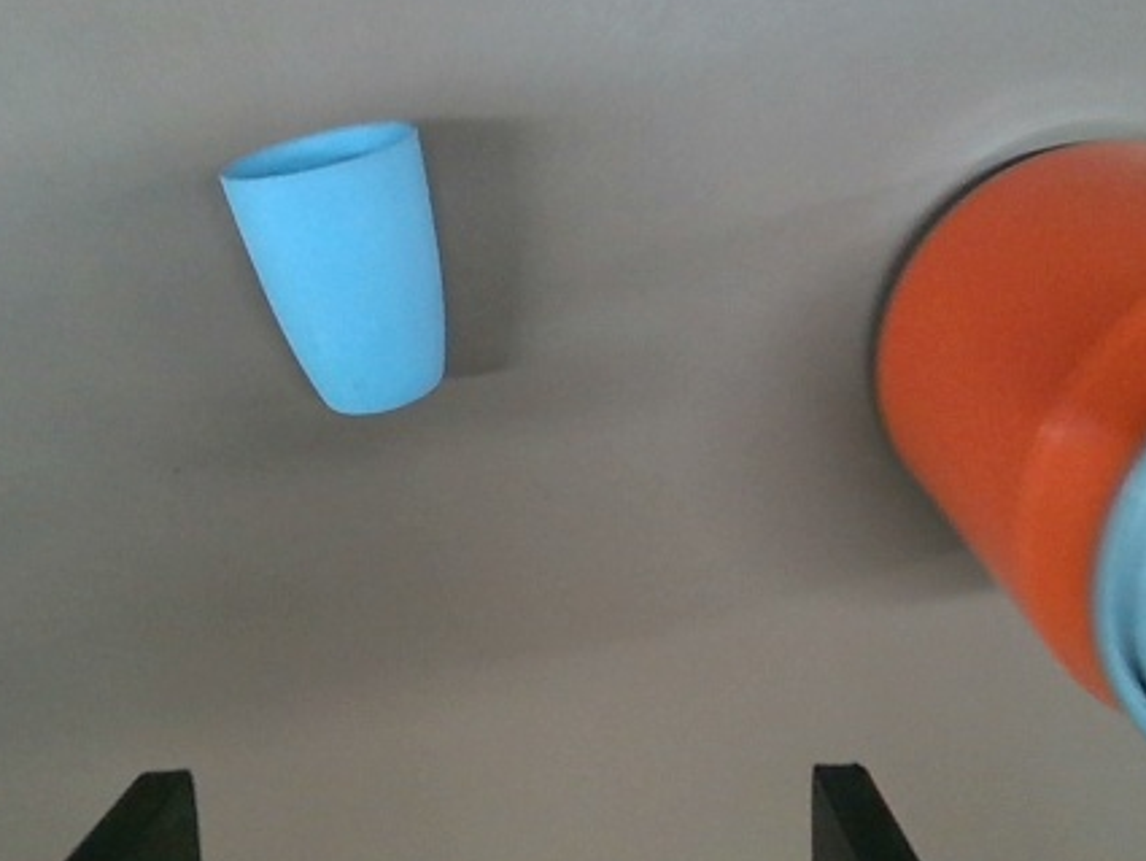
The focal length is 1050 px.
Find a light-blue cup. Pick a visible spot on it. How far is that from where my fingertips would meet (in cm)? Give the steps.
Where the fingertips would meet: at (506, 784), depth ≈ 16.4 cm
Light-blue cup: at (333, 209), depth ≈ 39.3 cm
Ahead = object depth − fingertip depth = 39.3 − 16.4 = 22.9 cm
Right of the fingertips ≈ -8.0 cm
Down from the fingertips ≈ -13.3 cm
Total distance = √(ahead² + right² + down²) = √(22.9² + (-8.0)² + (-13.3)²) = 27.7 cm
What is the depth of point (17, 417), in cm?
49.1
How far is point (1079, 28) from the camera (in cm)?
42.8
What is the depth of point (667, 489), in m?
0.505
